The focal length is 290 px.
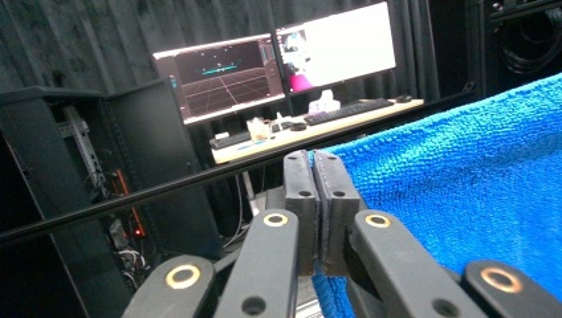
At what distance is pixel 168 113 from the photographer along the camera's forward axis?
4.445ft

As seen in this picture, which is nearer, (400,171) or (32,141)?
(400,171)

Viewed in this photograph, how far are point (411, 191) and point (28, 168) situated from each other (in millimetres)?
1353

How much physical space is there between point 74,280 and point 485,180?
4.505 feet

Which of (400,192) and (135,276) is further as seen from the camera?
(135,276)

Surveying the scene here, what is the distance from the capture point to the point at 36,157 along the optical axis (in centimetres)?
106.5

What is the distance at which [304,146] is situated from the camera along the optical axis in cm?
107.2

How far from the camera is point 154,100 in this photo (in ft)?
4.523

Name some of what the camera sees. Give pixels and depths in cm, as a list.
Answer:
- thin black bar [133, 195]: 91.4 cm

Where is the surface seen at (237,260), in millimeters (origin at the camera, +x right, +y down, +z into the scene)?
(-9, 20, 58)

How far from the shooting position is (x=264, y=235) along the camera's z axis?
6.6 centimetres

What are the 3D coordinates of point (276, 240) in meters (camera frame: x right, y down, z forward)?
(-0.001, 0.018, 0.064)

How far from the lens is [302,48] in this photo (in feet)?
5.065

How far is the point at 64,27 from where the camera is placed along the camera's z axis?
1.599 m

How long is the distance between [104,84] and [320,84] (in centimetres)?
127.0

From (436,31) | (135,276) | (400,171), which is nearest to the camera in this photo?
(400,171)

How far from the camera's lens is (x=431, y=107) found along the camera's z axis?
46.84 inches

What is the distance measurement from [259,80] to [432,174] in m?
1.449
